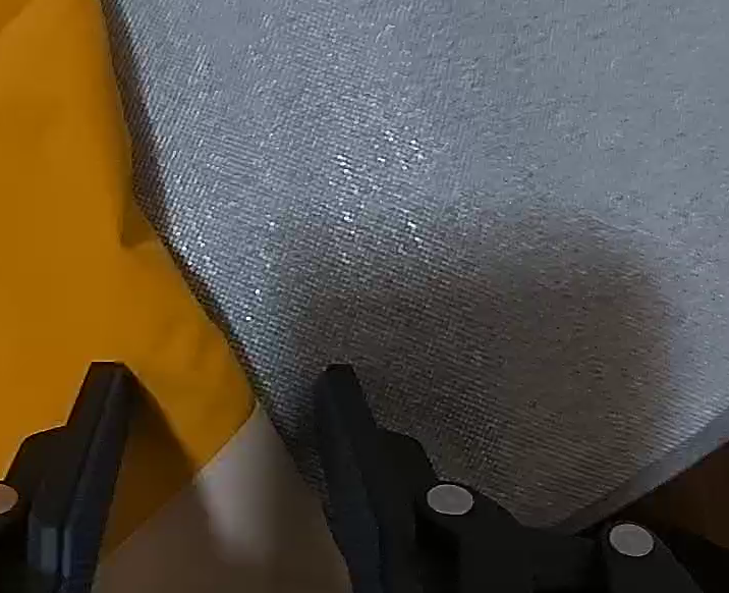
Tell me the distance from the camera to the spot at [523, 62]. In millimetres, please.
=> Approx. 141 mm.
Tell me the distance from the camera to the spot at [525, 360]. In millimetres, please.
=> Approx. 134 mm.
Tell me the distance from the camera to the spot at [19, 408]. In millimetres, please.
=> Approx. 115 mm.
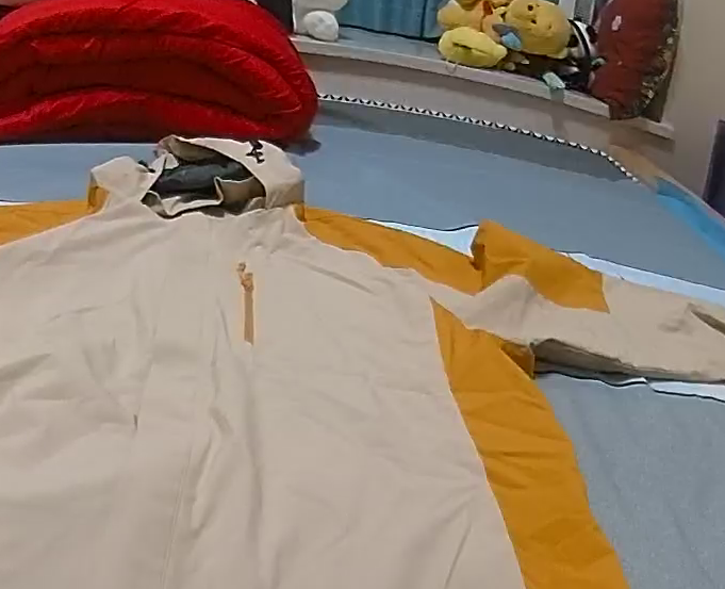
Tell me the distance from the camera to the spot at [347, 181]. In millimetres, please.
=> Approx. 979 mm.
Tell me the distance from the camera to the spot at [681, 579]. In millimetres, please.
=> Approx. 382 mm.
Tell me the distance from the camera to the spot at [362, 167]. In millimetres, please.
=> Approx. 1053 mm.
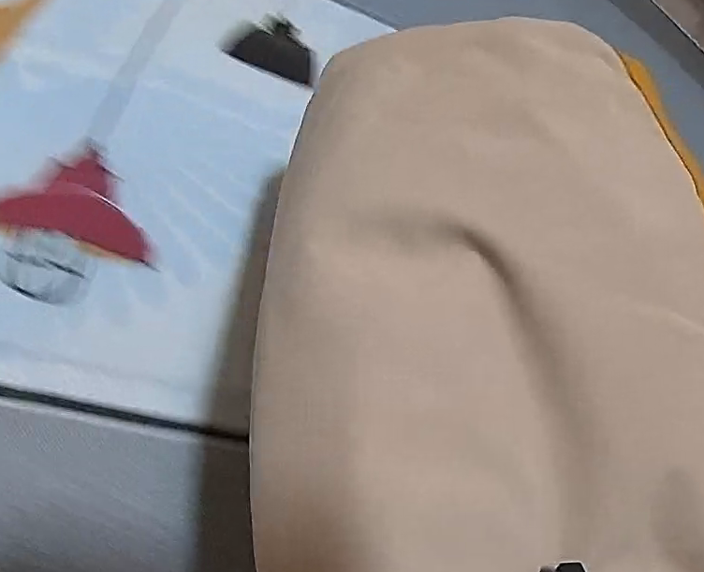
Tell me the distance from the camera to the spot at [30, 461]. In millimetres, please.
=> Approx. 159 mm.
Tell me the distance from the camera to the spot at [150, 186]. In millimetres, please.
=> Approx. 234 mm.
Tell me the distance from the camera to the spot at [178, 137]. In millimetres, please.
=> Approx. 253 mm.
